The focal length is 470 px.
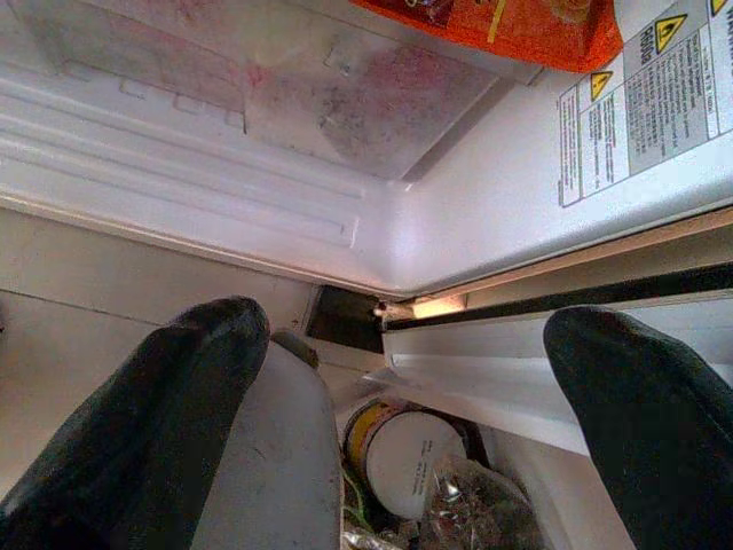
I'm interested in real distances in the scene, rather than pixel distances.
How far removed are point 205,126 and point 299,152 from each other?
0.080 meters

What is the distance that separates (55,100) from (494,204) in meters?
0.341

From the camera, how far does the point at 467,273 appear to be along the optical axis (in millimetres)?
296

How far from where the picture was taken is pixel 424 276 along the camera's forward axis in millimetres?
367

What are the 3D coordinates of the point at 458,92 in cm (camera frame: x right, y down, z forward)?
(5.1, -9.8, 25.6)

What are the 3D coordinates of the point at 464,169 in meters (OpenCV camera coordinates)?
(0.064, -0.066, 0.304)

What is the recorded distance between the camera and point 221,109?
1.280ft

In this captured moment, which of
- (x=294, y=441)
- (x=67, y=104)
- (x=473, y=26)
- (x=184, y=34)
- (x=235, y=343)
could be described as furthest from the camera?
(x=67, y=104)

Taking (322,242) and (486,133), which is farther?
(322,242)

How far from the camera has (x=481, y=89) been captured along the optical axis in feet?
0.818

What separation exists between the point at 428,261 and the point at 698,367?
289 millimetres

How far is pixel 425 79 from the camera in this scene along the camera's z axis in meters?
0.250

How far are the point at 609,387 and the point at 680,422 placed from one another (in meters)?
0.016

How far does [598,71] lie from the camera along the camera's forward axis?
0.180m

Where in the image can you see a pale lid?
[395,453]

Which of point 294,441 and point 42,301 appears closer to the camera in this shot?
point 294,441

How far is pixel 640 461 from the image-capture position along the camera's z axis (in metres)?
0.076

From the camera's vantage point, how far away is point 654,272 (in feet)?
0.543
